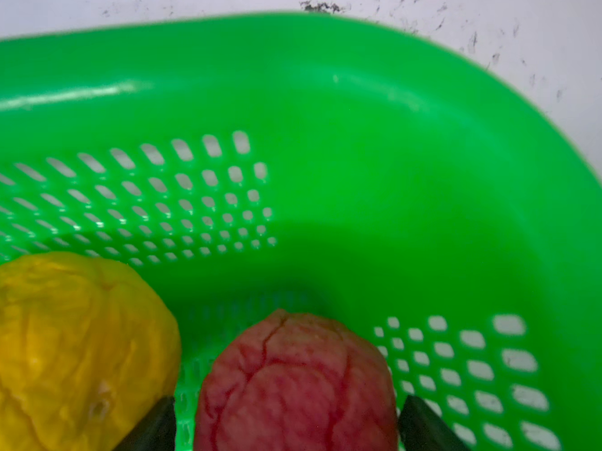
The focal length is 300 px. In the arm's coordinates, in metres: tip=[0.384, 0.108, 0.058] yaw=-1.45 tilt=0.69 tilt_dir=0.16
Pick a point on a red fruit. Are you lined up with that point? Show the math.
Red fruit: at (295, 418)
Spot straight below the gripper: (288, 412)
Error right in the image ≈ 0.002 m
Error up in the image ≈ 0.004 m
Image right, in the arm's axes = (cos(yaw), sin(yaw)) = (cos(-1.45), sin(-1.45)) = (0.121, -0.993)
Image up, in the arm's axes = (-sin(yaw), cos(yaw)) = (0.993, 0.121)
Move = error right × image right + error up × image up = 0.002 × (0.121, -0.993) + 0.004 × (0.993, 0.121) = (0.004, -0.002) m
Target = tip + move = (0.384, 0.108) + (0.004, -0.002) = (0.388, 0.106) m
Length of the move = √(0.004² + (-0.002)²) = 0.004 m
Lined up (within 0.02 m)? 0.004 < 0.02, so yes
